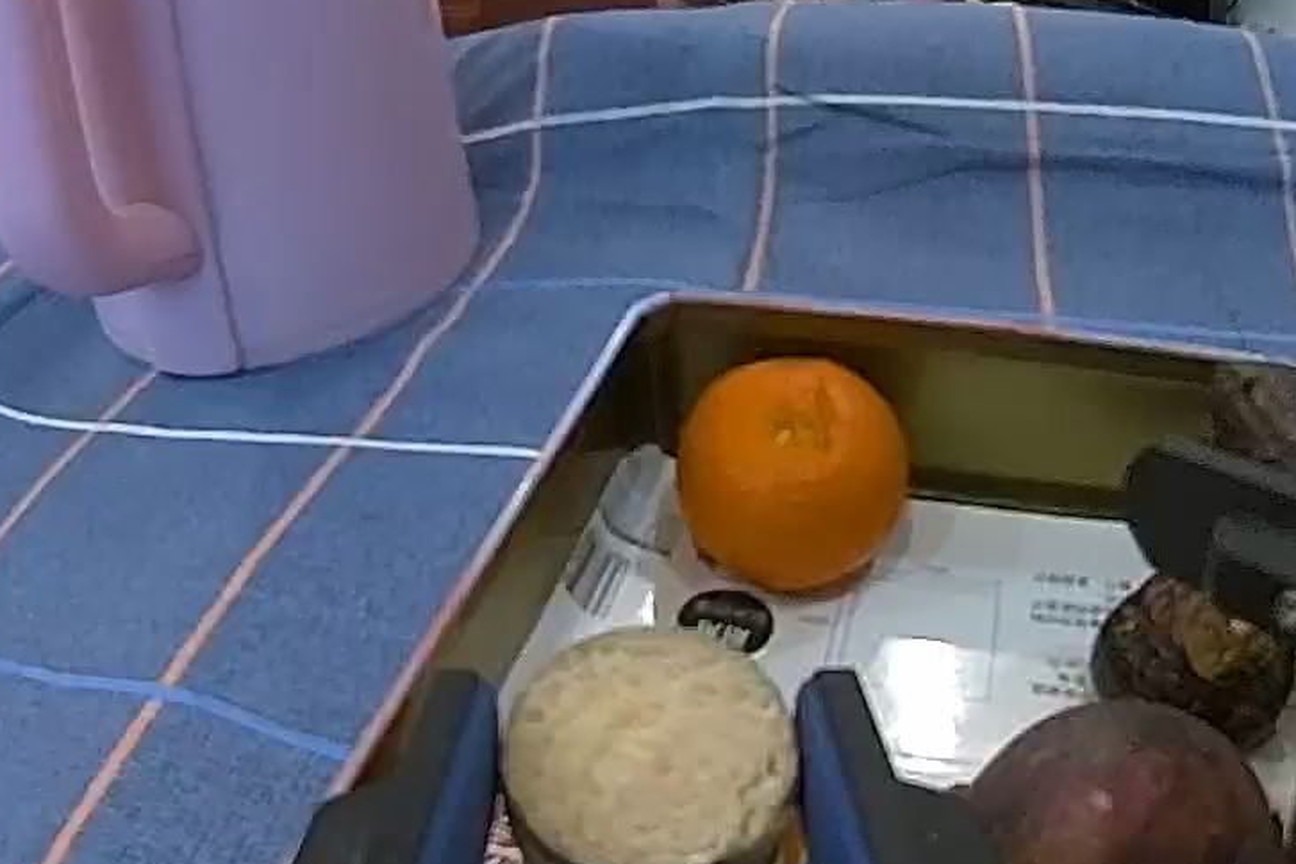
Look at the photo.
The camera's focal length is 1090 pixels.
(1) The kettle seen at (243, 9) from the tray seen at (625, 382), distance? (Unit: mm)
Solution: I'd say 151mm.
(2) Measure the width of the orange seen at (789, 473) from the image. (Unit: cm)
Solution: Looks like 4.5cm.
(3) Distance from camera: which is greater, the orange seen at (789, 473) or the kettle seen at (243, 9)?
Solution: The kettle, I'd say.
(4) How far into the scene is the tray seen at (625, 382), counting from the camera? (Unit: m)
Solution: I'd estimate 0.221m.
